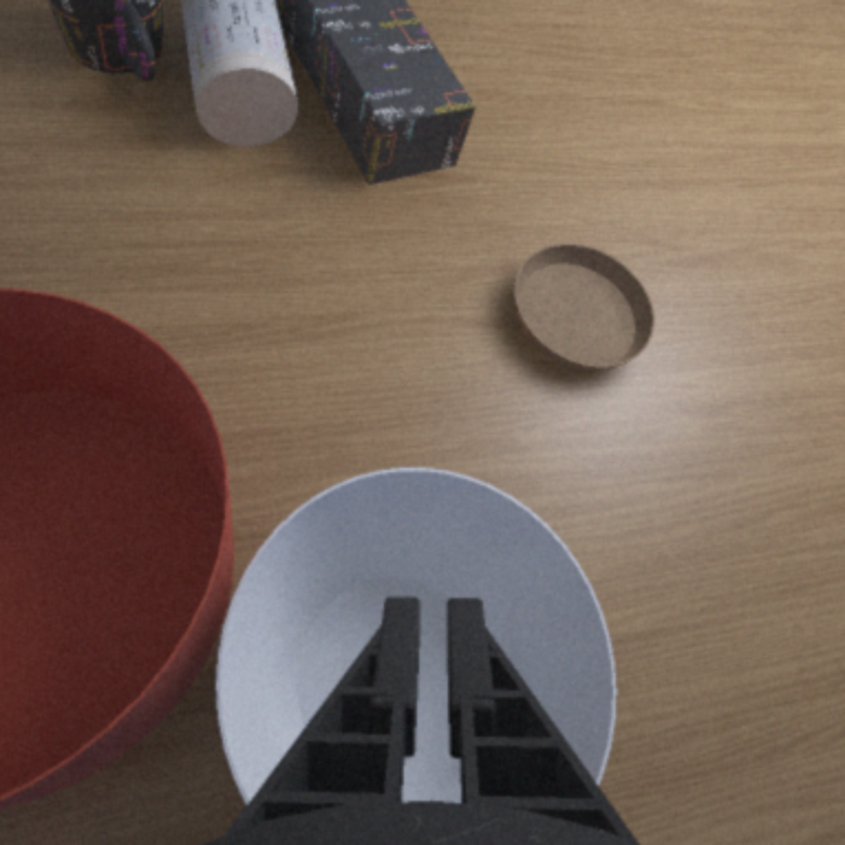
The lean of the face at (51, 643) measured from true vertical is 90 degrees.
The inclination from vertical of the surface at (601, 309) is 90 degrees.
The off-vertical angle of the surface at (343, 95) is 0 degrees.
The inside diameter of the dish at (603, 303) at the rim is 3.4 in.
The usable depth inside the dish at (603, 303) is 0.5 in.
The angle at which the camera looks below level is 63 degrees.
